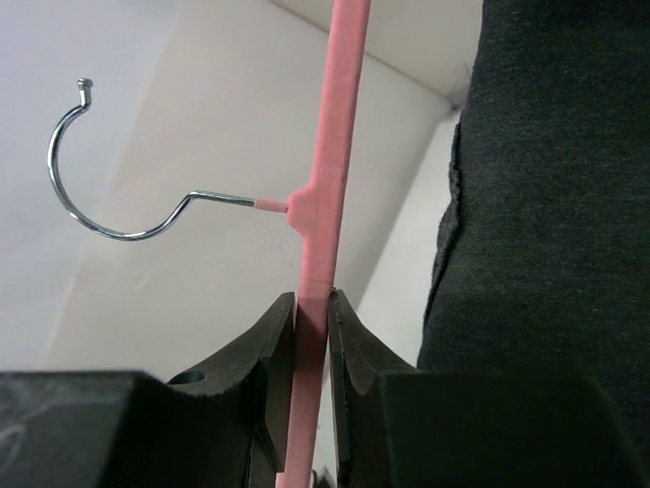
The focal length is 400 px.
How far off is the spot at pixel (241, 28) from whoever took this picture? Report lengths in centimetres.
75.9 cm
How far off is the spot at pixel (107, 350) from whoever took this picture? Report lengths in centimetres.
75.4 cm
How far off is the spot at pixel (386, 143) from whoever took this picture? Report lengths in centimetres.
85.6 cm
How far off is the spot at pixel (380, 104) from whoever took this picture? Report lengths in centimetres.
84.2 cm
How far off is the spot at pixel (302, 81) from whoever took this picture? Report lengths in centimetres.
79.8 cm
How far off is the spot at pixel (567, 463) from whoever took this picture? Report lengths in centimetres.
2.9 cm
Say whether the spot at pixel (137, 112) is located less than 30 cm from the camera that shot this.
no
